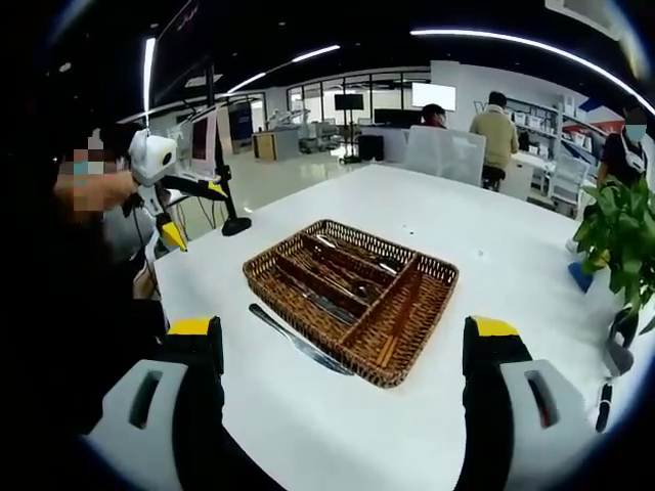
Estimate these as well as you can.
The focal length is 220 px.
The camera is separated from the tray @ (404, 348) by 0.28 m.
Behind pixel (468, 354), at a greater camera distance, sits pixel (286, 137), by 4.68 m.
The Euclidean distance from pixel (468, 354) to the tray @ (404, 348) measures 0.24 m.
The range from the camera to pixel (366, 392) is 0.23 m.
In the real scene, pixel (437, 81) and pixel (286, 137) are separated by 4.15 m, point to point.
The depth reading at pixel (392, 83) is 4.85 m.
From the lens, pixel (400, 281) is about 0.37 m away.
